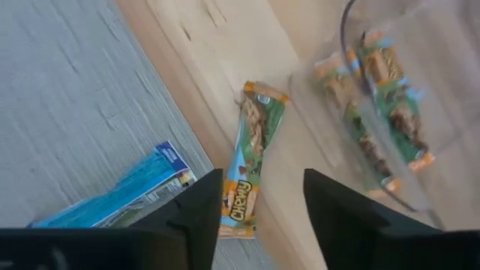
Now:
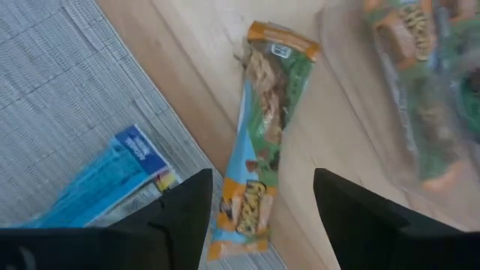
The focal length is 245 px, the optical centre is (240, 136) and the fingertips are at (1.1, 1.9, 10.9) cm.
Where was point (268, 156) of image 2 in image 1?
[254, 164]
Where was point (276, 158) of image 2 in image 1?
[259, 166]
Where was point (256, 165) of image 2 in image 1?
[245, 170]
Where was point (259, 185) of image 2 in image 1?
[247, 184]
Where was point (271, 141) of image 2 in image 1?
[255, 154]
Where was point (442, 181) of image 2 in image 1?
[380, 192]
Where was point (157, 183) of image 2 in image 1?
[180, 178]
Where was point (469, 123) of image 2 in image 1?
[397, 152]
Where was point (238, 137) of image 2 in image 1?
[235, 151]
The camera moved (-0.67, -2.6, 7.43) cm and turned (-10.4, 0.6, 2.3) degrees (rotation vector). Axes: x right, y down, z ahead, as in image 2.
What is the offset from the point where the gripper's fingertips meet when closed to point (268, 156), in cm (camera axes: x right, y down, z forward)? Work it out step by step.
Match in image 1: (254, 164)
Lens distortion: small
With the camera's turn undone = (254, 164) rotated by (10.4, -0.6, -2.3) degrees = (252, 119)
Shift in y = 119 - 156 = -37 px
Pixels from centre = 119 - 136 = -17 px
Depth = (focal length * move down - pixels from centre * move ahead) / shift = (245 * (-2.6) - (-17) * 7.43) / (-37) = (-637 - (-126.31)) / (-37) = -510.69 / (-37) = 13.8 cm
Right of the camera = (x - centre x) * depth / focal length = (268 - 240) * 13.8 / 245 = 1.6 cm
Down from the camera = (y - centre y) * depth / focal length = (156 - 136) * 13.8 / 245 = 1.1 cm
From the fingertips = (right, down, depth) - fingertips = (1.6, 1.1, 13.8) - (1.1, 1.9, 10.9) = (0.5, -0.8, 2.9) cm
Between the fingers? no
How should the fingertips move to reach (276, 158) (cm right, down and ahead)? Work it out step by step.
Match in image 1: (259, 166)
Lens distortion: small
With the camera's turn undone = (259, 166) rotated by (10.4, -0.6, -2.3) degrees = (257, 121)
Shift in y = 121 - 158 = -37 px
Pixels from centre = 121 - 136 = -15 px
Depth = (focal length * move down - pixels from centre * move ahead) / shift = (245 * (-2.6) - (-15) * 7.43) / (-37) = (-637 - (-111.45)) / (-37) = -525.55 / (-37) = 14.2 cm
Right of the camera = (x - centre x) * depth / focal length = (276 - 240) * 14.2 / 245 = 2.1 cm
Down from the camera = (y - centre y) * depth / focal length = (158 - 136) * 14.2 / 245 = 1.3 cm
From the fingertips = (right, down, depth) - fingertips = (2.1, 1.3, 14.2) - (1.1, 1.9, 10.9) = (1.0, -0.6, 3.3) cm
Between the fingers? no
